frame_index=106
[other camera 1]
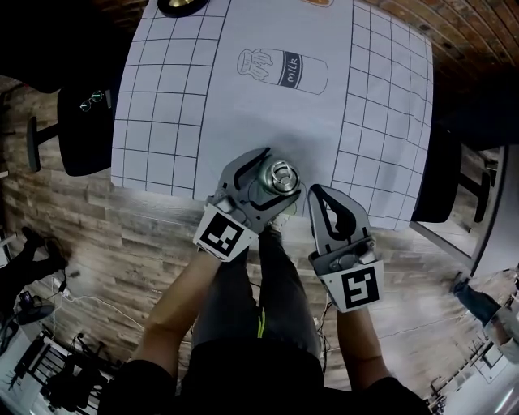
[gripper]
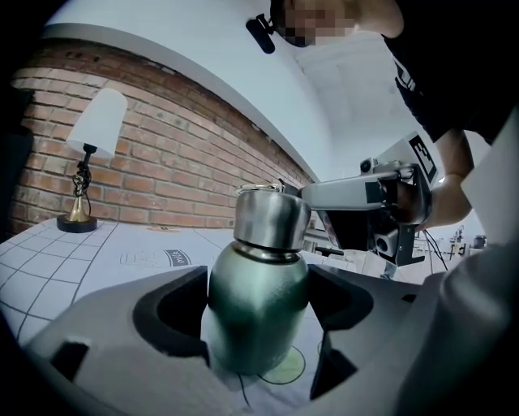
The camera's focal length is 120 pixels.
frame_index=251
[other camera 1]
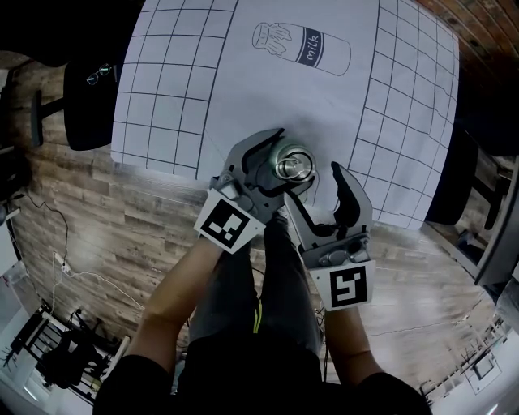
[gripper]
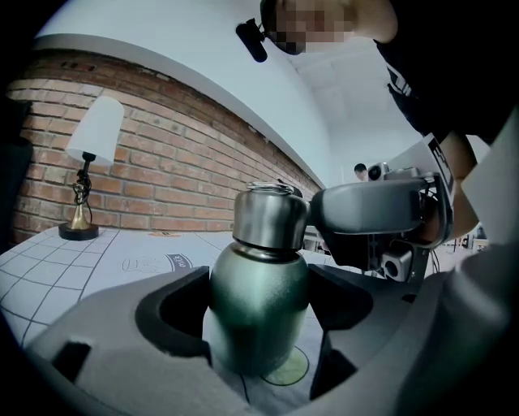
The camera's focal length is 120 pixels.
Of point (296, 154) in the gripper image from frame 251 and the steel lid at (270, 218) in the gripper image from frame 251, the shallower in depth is the steel lid at (270, 218) in the gripper image from frame 251.
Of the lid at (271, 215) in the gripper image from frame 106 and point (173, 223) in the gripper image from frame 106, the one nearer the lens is the lid at (271, 215) in the gripper image from frame 106.
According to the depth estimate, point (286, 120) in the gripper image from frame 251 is 34 inches from the camera.
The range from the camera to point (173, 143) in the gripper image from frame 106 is 17 inches.
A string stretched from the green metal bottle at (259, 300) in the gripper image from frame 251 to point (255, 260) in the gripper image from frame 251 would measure 1 inch.
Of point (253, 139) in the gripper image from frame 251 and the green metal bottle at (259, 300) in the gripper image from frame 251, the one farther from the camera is point (253, 139) in the gripper image from frame 251.
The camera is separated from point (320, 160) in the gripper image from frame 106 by 60 inches.
